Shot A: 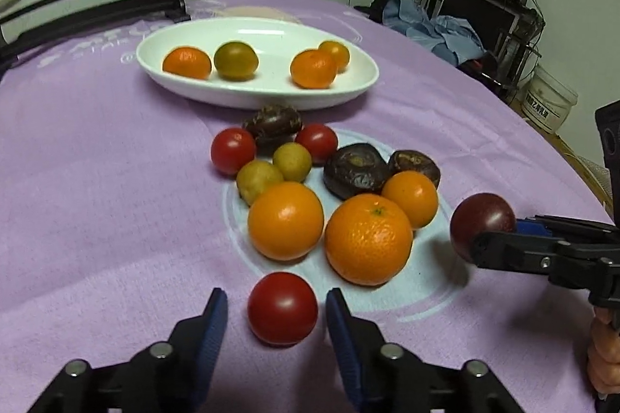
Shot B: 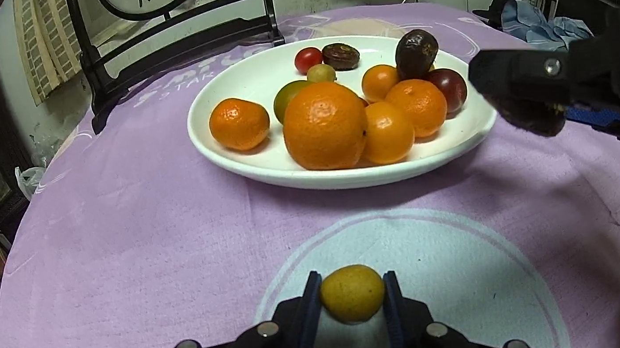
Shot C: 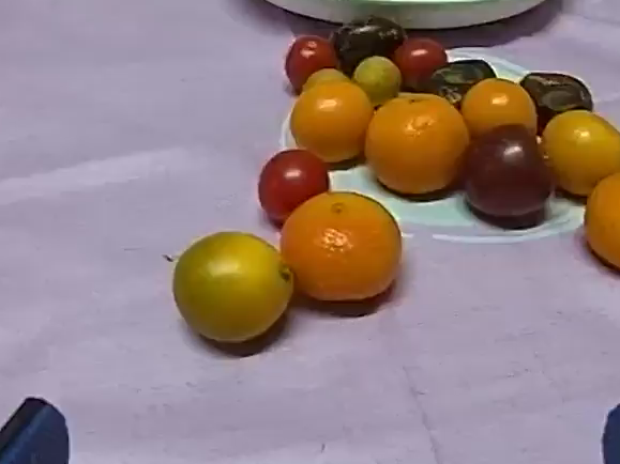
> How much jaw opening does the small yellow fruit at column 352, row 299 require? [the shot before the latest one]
The width of the small yellow fruit at column 352, row 299 is 2.7 cm.
